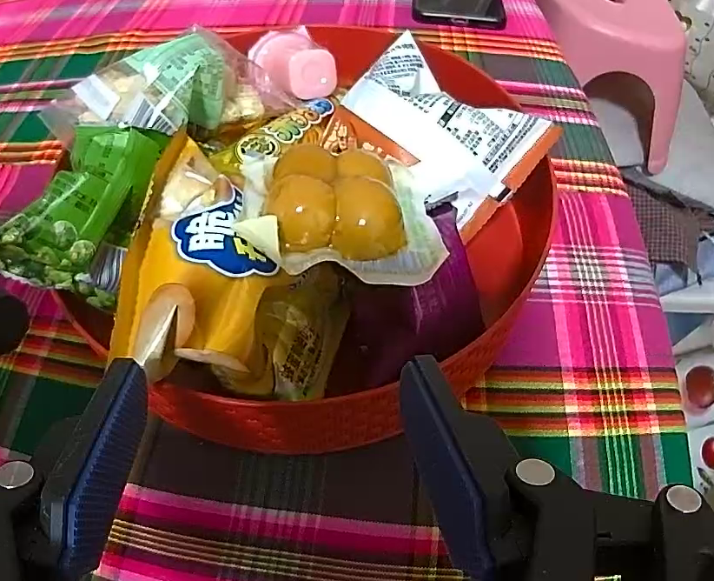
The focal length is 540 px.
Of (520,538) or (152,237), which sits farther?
(152,237)

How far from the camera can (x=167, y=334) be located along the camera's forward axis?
13.3 cm

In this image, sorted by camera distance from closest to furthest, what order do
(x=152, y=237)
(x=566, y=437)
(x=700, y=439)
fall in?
(x=152, y=237) → (x=566, y=437) → (x=700, y=439)

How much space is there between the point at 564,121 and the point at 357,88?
6.28 inches

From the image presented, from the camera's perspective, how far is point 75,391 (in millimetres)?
204

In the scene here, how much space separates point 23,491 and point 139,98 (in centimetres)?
17.9

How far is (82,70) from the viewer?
1.134 ft

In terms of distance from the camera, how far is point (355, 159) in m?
0.177

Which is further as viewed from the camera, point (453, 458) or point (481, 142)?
point (481, 142)

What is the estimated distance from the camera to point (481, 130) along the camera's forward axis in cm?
20.2

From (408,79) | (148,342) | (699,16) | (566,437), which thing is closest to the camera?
(148,342)

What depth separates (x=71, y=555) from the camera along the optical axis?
0.063 metres

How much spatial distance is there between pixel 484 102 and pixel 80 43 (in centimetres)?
33.9

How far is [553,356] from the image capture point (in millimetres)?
218

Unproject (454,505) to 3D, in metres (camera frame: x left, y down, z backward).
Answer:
(-0.018, 0.037, -0.086)

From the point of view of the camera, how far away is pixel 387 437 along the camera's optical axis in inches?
7.49

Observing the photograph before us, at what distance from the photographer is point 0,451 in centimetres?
18.4

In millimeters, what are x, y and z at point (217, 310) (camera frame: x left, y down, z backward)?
(38, 6, -143)

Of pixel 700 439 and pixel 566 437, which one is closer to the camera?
pixel 566 437

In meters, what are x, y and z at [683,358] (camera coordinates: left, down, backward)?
(-0.604, 0.140, -0.849)

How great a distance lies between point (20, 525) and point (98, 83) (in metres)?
0.204

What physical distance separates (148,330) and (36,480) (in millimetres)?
68

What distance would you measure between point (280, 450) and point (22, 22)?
0.496 meters
